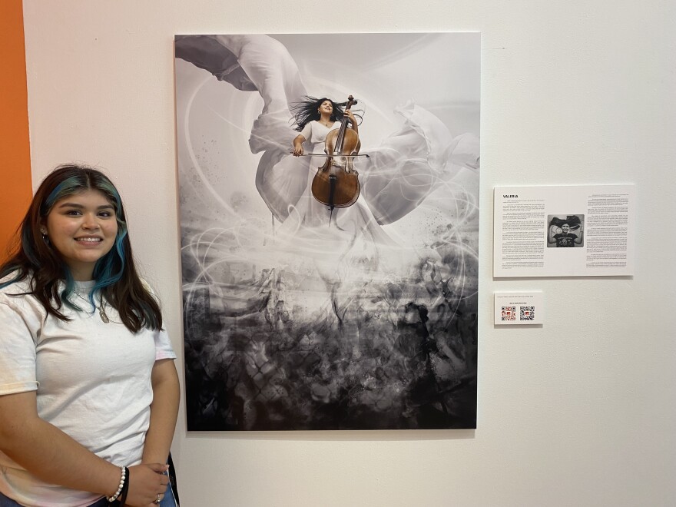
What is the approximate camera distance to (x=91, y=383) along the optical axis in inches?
41.8

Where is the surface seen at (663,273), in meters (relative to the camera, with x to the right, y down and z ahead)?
(1.18, 0.07, 1.48)

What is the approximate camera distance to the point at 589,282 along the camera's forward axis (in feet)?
4.85

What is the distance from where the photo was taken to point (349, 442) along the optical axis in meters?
1.50

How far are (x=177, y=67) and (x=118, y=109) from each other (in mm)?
258

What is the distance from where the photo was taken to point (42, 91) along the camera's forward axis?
1420mm

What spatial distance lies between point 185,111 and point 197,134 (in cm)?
9

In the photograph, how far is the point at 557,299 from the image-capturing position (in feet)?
4.85

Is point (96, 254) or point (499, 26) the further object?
point (499, 26)

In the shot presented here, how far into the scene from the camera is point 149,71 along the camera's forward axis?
1423 mm

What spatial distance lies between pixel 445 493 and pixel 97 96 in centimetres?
190

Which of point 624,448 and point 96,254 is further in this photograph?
point 624,448

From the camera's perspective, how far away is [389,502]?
4.94 ft

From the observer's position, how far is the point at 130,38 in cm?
141

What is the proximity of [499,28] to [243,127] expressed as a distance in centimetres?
96

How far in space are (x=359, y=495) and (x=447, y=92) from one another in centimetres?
149

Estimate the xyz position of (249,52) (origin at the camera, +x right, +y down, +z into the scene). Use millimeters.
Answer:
(-307, -696, 1407)

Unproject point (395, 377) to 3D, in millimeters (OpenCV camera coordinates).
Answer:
(210, 450, 1473)

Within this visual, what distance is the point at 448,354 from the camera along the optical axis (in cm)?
147

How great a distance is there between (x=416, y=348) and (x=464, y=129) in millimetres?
795

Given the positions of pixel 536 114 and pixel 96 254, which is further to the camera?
pixel 536 114
